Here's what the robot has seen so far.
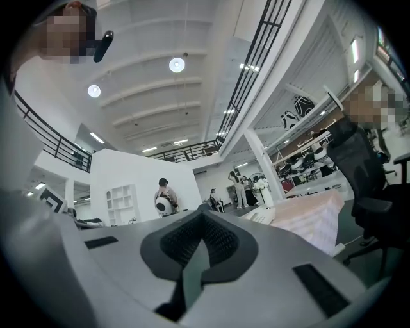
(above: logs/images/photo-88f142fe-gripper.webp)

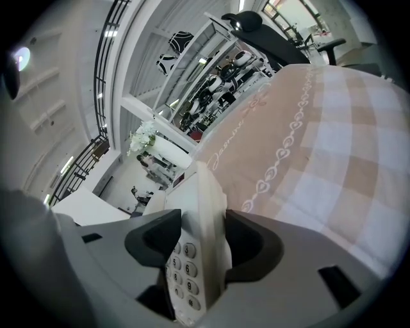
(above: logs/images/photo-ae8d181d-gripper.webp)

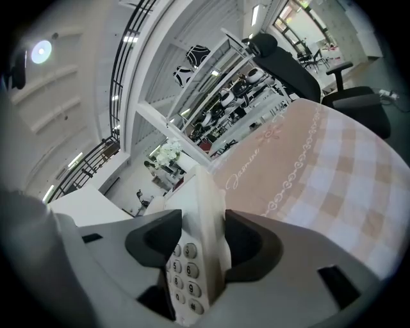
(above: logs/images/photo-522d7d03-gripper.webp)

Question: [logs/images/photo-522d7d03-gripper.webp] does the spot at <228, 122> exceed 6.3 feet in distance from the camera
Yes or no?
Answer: yes

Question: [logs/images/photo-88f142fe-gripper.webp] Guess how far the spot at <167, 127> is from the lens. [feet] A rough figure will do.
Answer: 21

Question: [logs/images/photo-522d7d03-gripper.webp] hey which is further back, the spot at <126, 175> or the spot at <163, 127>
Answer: spot at <126, 175>

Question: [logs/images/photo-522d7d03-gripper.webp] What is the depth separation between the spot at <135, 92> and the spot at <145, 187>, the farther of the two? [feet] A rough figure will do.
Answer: 9

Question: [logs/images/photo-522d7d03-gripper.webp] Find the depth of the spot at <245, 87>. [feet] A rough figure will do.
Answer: 4

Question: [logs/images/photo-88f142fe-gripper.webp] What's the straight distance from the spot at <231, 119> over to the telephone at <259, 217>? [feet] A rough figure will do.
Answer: 13

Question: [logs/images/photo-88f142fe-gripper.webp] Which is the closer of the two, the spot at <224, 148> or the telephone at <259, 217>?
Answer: telephone at <259, 217>

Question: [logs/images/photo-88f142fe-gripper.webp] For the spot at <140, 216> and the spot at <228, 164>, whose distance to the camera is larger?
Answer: spot at <228, 164>

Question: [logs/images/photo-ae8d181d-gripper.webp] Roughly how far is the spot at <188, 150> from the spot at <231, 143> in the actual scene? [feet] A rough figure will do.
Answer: 7

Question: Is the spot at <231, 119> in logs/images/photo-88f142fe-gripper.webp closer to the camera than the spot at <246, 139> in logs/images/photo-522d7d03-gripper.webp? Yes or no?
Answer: no

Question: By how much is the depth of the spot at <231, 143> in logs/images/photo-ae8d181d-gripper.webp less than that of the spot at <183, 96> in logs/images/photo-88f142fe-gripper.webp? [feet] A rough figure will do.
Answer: 15

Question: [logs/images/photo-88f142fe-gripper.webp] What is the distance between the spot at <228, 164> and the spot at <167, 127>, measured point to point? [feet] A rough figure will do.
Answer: 16

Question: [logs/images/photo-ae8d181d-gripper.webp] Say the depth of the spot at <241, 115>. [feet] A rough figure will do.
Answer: 1

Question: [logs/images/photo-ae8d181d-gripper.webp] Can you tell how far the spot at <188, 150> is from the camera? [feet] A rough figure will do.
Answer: 7

